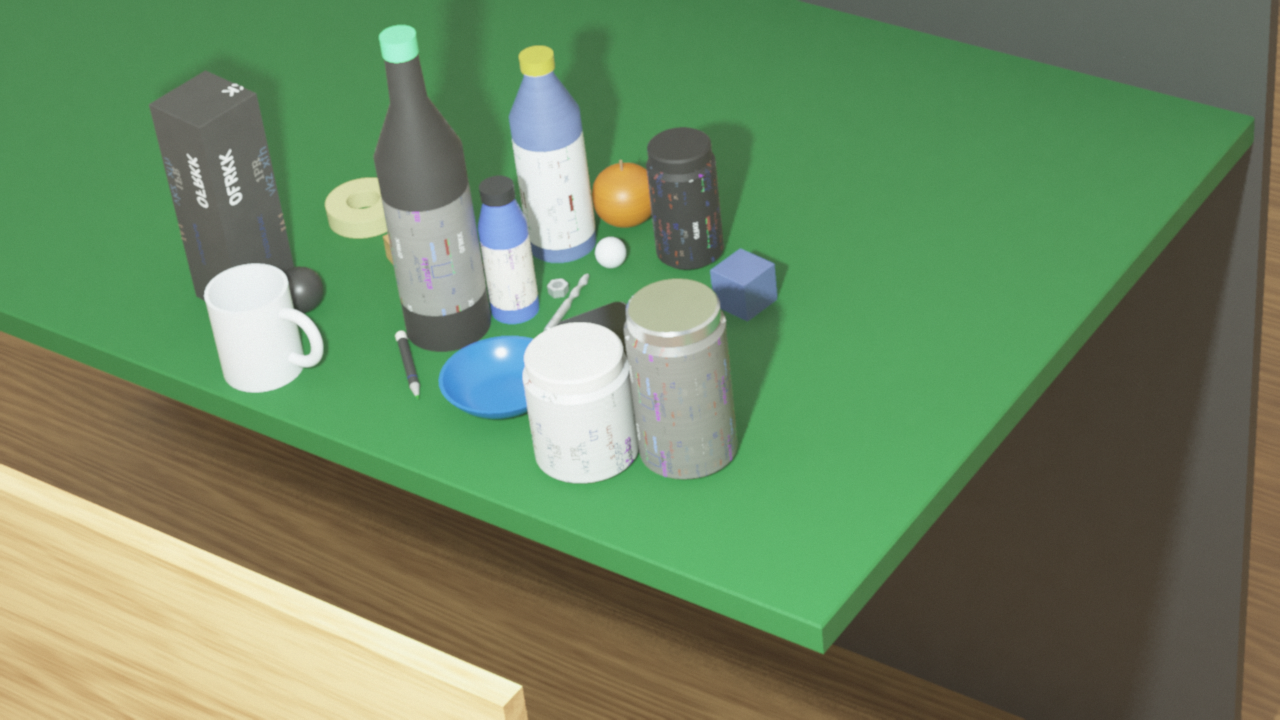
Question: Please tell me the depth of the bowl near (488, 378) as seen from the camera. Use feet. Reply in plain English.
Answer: From the look of it, the bowl near (488, 378) is 7.7 ft from the camera.

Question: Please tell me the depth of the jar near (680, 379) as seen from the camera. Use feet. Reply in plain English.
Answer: From the look of it, the jar near (680, 379) is 7.1 ft from the camera.

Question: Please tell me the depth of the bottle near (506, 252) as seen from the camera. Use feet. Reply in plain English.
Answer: From the look of it, the bottle near (506, 252) is 7.8 ft from the camera.

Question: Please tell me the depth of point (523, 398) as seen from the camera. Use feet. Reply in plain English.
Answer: From the look of it, point (523, 398) is 7.6 ft from the camera.

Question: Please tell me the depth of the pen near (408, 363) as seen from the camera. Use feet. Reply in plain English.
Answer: From the look of it, the pen near (408, 363) is 7.8 ft from the camera.

